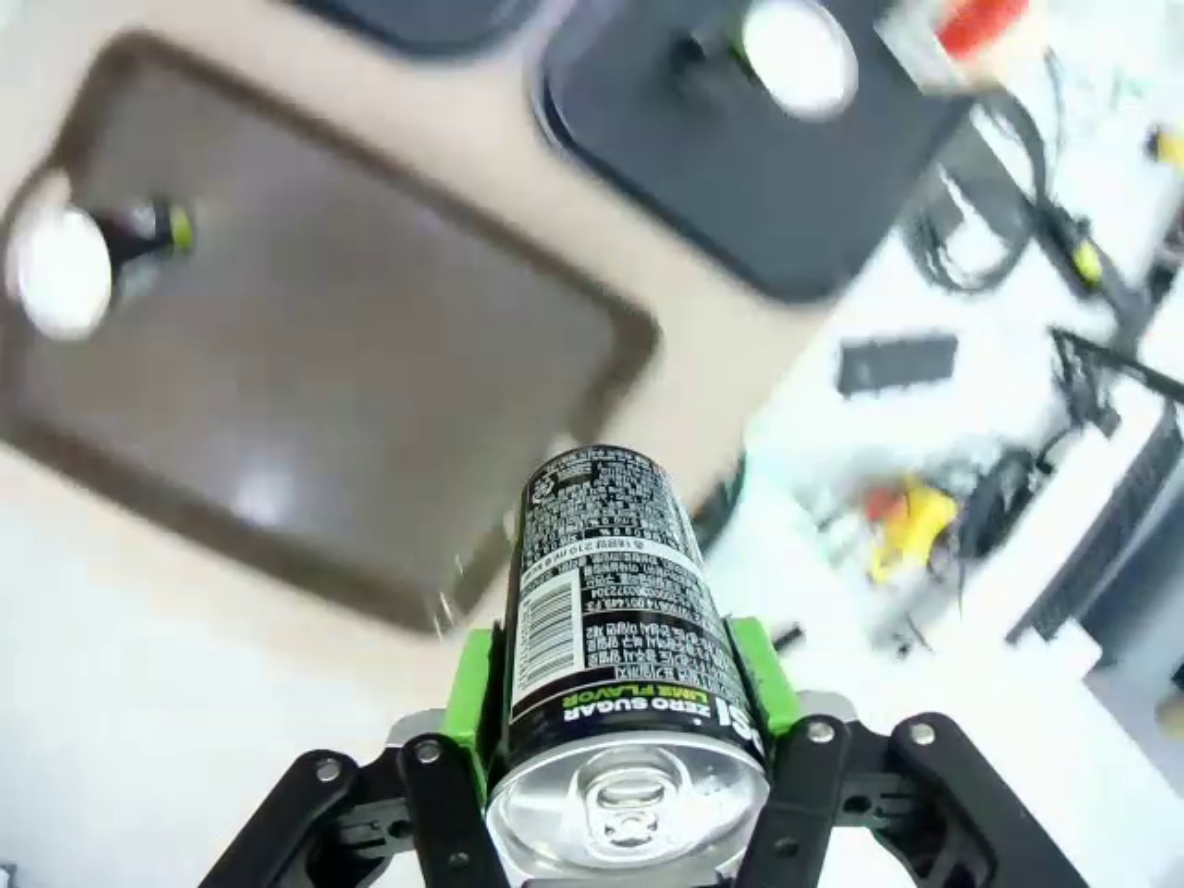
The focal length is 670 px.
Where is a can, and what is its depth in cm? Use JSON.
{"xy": [631, 740], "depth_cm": 10.0}
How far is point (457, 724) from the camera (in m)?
0.112
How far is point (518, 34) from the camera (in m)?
0.322
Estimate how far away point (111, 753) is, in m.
0.494
